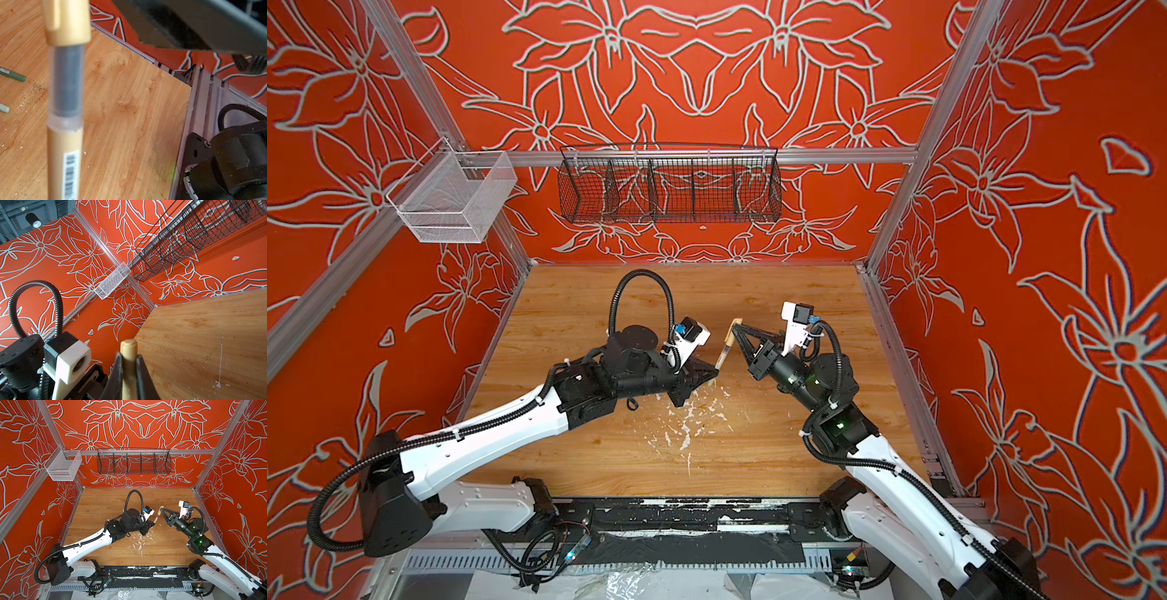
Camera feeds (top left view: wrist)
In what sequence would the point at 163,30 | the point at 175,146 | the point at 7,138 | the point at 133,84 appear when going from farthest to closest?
the point at 133,84 → the point at 175,146 → the point at 7,138 → the point at 163,30

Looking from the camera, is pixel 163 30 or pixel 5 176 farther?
pixel 5 176

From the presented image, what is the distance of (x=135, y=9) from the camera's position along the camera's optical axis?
3.70 inches

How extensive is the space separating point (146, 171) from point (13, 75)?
0.274 meters

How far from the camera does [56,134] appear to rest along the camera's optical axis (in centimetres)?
6.7

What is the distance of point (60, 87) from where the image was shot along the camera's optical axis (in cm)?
6.4

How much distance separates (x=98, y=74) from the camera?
1.652 feet

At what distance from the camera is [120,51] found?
577 millimetres

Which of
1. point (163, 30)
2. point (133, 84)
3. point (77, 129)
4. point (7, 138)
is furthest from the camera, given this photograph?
point (133, 84)

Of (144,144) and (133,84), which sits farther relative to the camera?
(133,84)

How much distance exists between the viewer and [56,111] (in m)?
0.066

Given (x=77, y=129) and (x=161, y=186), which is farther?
(x=161, y=186)

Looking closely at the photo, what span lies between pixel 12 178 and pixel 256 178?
0.304 meters

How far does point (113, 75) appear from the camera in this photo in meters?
0.524

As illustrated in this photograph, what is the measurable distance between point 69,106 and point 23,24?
49.0 centimetres

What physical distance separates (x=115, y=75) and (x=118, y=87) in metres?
0.030

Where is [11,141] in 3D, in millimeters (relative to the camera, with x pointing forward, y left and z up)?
(335, 182, -60)

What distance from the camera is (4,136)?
0.333 metres

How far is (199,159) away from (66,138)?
46.0cm

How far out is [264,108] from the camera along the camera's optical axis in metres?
0.714

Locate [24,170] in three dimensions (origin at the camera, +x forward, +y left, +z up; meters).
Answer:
(0.324, 0.154, -0.096)

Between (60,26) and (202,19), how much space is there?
4.7cm

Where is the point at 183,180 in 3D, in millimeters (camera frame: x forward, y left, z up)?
(453, -75, -125)
